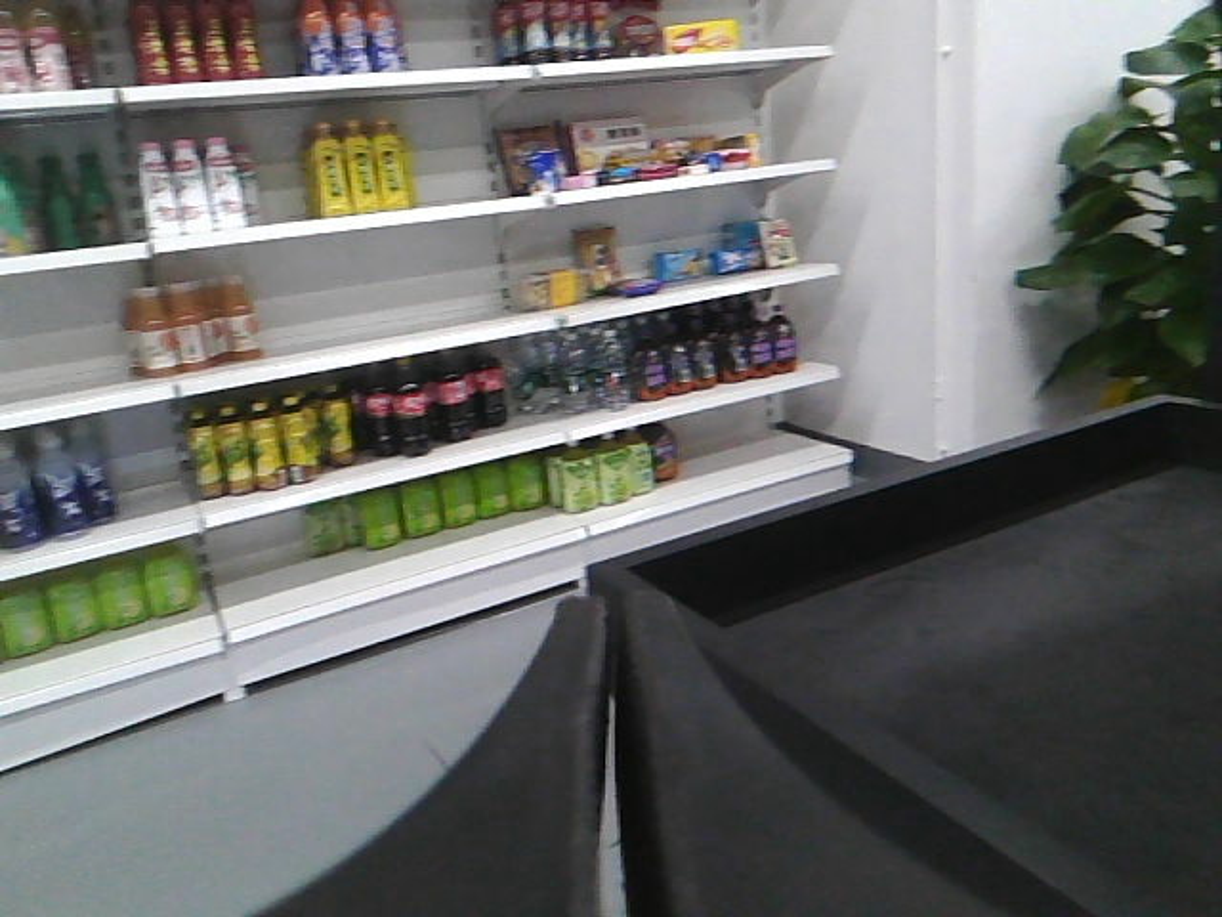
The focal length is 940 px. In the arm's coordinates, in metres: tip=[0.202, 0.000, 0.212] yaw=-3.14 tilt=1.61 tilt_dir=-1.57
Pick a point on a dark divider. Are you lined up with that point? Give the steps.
Dark divider: at (503, 839)
Spot straight below the gripper: below the picture
Gap right in the picture ≈ -0.006 m
Gap up in the picture ≈ -0.050 m, after correcting for the viewing angle (in raw pixels, the point is above the landing spot)
Picture right, in the arm's axes = (cos(yaw), sin(yaw)) = (cos(-3.14), sin(-3.14)) = (-1.000, -0.002)
Picture up, in the arm's axes = (-sin(yaw), cos(yaw)) = (0.002, -1.000)
Move = gap right · picture right + gap up · picture up = -0.006 · (-1.000, -0.002) + (-0.050) · (0.002, -1.000) = (0.006, 0.050) m
Target = tip + move = (0.202, 0.000) + (0.006, 0.050) = (0.208, 0.050) m
Distance to move = √(0.006² + 0.050²) = 0.050 m
Lined up (within 0.02 m)? 0.050 ≥ 0.02, so no
